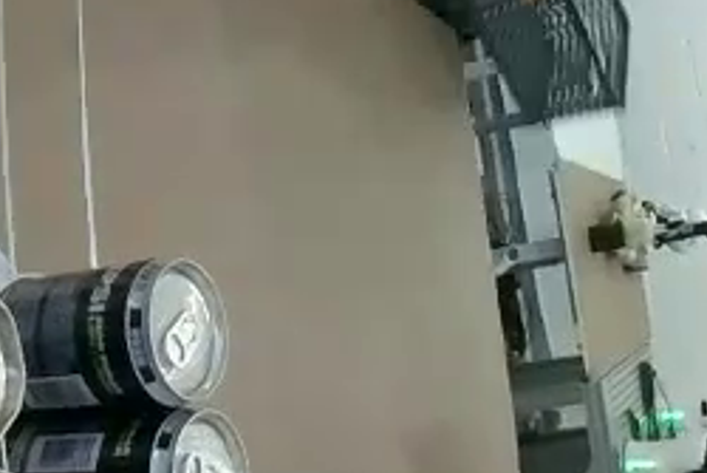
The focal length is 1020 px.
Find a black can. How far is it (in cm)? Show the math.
Pixel: (120, 335)
Opposite edges: (110, 271), (127, 406)
Size in pixels = √((127 - 110)² + (406 - 271)²) = 136 px
Actual size ≈ 5.0 cm
Depth = focal length × actual size / size in pixels = 1020 × 5.0 / 136 = 37.5 cm
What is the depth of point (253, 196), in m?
0.749
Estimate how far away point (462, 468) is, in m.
1.081
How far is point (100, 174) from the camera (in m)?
0.573
